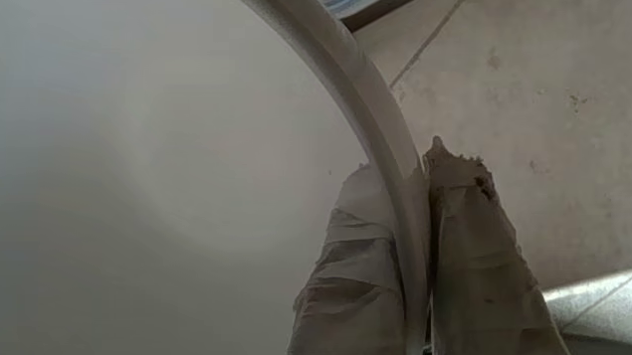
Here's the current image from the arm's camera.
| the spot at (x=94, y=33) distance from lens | 14.5 cm. |
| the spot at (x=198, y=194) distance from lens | 17.4 cm. |
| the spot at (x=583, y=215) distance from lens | 67.2 cm. |
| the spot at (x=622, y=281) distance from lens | 67.7 cm. |
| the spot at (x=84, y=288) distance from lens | 17.5 cm. |
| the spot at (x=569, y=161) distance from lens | 66.0 cm. |
